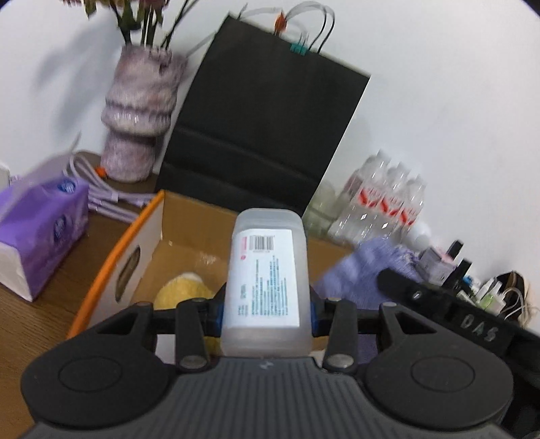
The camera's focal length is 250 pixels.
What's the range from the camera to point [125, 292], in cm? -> 20.1
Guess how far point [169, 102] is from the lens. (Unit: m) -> 0.363
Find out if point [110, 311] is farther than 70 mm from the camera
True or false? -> true
